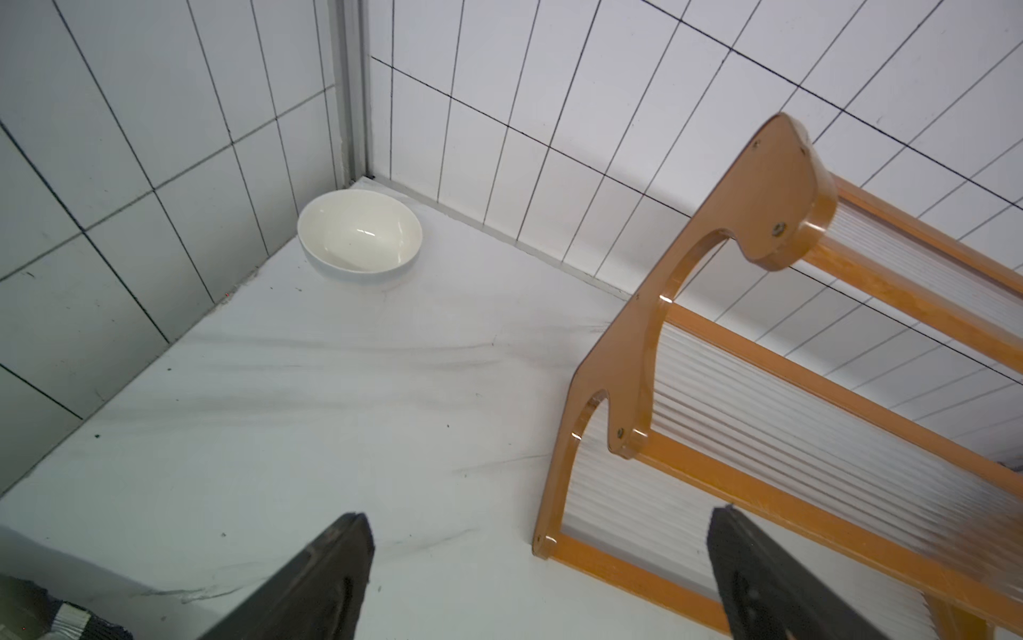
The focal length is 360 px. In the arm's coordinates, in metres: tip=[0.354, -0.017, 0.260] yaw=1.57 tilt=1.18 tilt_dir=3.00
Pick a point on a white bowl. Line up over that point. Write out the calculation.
White bowl: at (360, 232)
Going straight down, the gripper lands at: (422, 596)
Offset right in the image ≈ -0.139 m
Offset up in the image ≈ 0.343 m
Image right, in the arm's axes = (cos(yaw), sin(yaw)) = (cos(1.57), sin(1.57)) = (0.001, 1.000)
Image up, in the arm's axes = (-sin(yaw), cos(yaw)) = (-1.000, 0.001)
Move = offset right × image right + offset up × image up = -0.139 × (0.001, 1.000) + 0.343 × (-1.000, 0.001) = (-0.343, -0.139) m
Goal = tip + move = (0.354, -0.017) + (-0.343, -0.139) = (0.011, -0.156) m
Length of the move = √((-0.343)² + (-0.139)²) = 0.370 m
Lined up before the move (within 0.02 m)? 0.370 ≥ 0.02, so no
